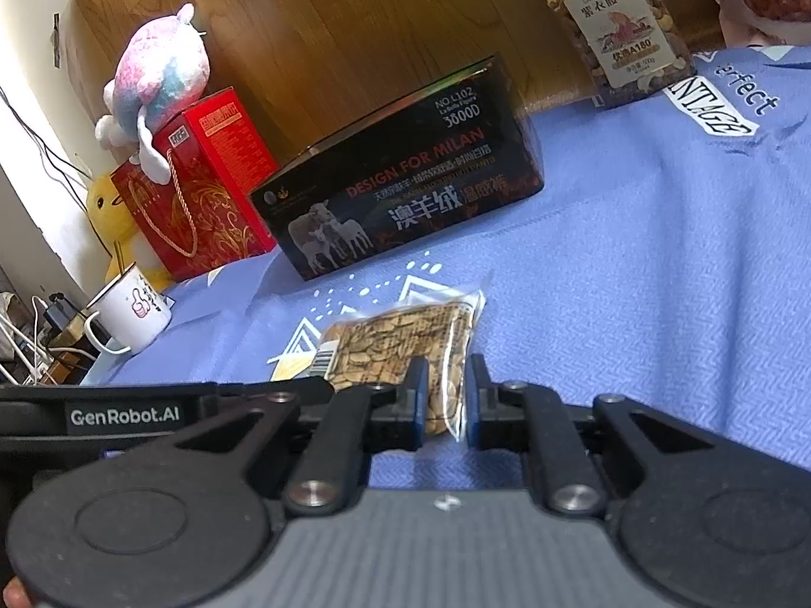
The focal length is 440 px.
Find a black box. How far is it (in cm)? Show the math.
Location: (448, 153)
Edge pixels: (370, 114), (422, 235)
Size in pixels = √((422 − 370)² + (235 − 114)²) = 132 px
True size ≈ 8.8 cm
Depth = focal length × true size / size in pixels = 440 × 8.8 / 132 = 29.3 cm
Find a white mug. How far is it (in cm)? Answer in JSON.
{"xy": [136, 315], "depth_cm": 42.3}
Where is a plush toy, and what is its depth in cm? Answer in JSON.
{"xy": [163, 73], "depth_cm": 38.7}
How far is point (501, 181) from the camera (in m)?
0.272
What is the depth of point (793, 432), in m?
0.086
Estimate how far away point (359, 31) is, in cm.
44.3
